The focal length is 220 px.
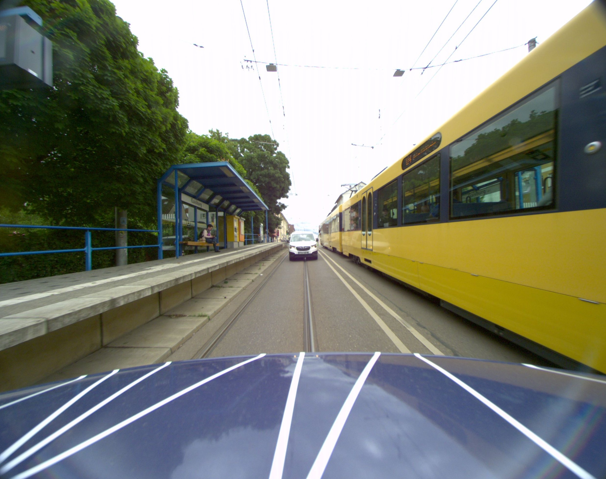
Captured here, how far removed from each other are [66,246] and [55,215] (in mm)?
1020

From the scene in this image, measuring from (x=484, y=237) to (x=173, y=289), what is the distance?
4427mm

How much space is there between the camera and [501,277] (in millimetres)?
2478

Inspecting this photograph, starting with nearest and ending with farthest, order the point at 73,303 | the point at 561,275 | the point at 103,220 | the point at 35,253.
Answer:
the point at 561,275 < the point at 73,303 < the point at 35,253 < the point at 103,220

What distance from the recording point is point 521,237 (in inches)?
88.9

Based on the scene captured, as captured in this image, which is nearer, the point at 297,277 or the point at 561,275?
the point at 561,275

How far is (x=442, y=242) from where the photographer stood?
3.54 metres

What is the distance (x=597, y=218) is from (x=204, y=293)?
6.82 m

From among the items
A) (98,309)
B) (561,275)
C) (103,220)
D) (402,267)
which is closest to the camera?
(561,275)

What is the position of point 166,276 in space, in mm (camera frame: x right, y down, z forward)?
(-2919, 783, 4765)

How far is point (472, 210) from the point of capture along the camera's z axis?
5.05 m

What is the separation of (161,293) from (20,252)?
20.0ft

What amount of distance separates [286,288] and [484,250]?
5470mm

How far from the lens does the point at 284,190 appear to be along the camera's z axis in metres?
33.0

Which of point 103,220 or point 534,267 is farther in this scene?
point 103,220

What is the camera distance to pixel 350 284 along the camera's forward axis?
755cm

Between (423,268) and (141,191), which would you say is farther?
(141,191)

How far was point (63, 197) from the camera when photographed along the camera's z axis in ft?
22.9

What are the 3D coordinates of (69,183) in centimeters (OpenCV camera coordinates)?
(-603, -144, 577)

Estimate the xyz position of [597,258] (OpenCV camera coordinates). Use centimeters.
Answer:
(220, 14, 166)

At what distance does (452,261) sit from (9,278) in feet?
32.8

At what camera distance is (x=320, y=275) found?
30.9ft

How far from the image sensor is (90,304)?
2749 mm
